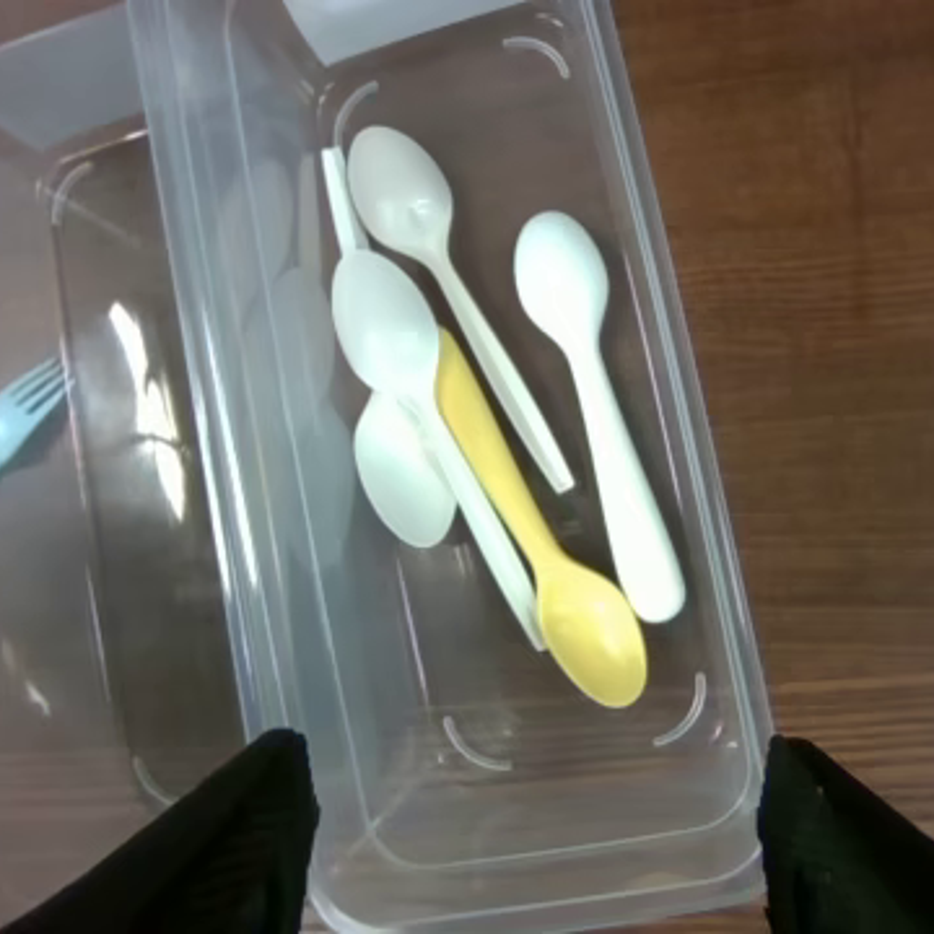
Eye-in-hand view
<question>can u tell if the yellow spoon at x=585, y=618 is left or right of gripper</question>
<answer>Right.</answer>
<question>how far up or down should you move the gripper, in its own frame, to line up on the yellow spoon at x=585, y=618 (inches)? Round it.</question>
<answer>Down by 4 in.</answer>
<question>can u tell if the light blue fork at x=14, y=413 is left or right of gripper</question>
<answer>Left.</answer>
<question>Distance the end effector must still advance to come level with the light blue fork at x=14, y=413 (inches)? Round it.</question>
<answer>11 in.</answer>
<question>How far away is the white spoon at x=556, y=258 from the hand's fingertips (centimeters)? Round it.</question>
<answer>24 cm.</answer>
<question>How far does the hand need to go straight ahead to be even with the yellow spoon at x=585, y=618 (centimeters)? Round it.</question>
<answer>18 cm.</answer>
